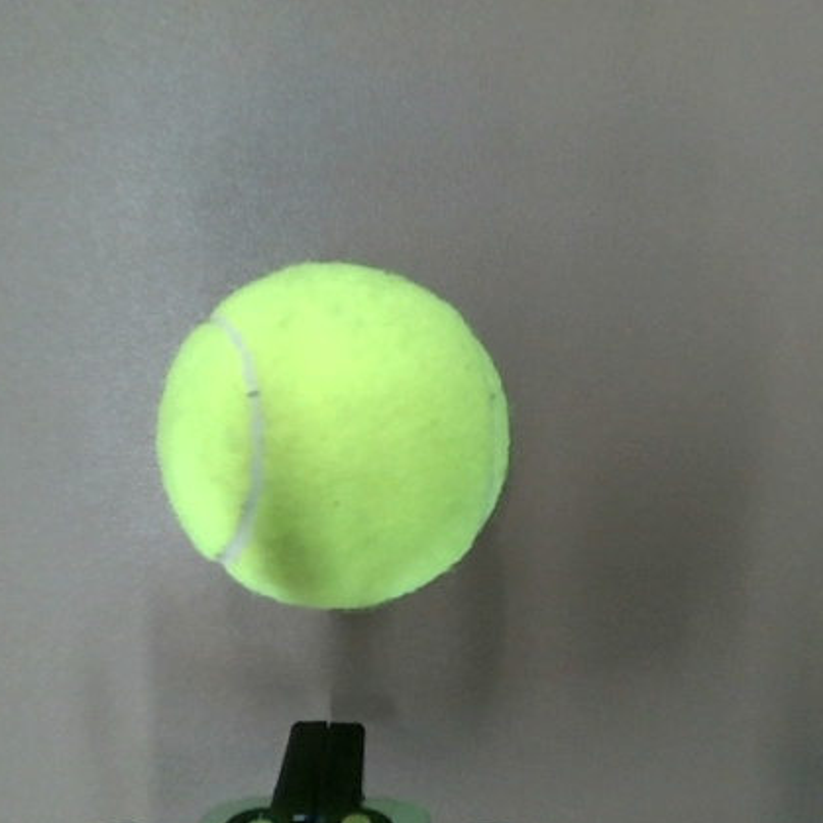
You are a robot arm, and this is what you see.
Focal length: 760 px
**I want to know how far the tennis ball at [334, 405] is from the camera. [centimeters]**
Around 13.0cm.

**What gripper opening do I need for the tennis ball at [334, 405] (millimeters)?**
Around 66mm.

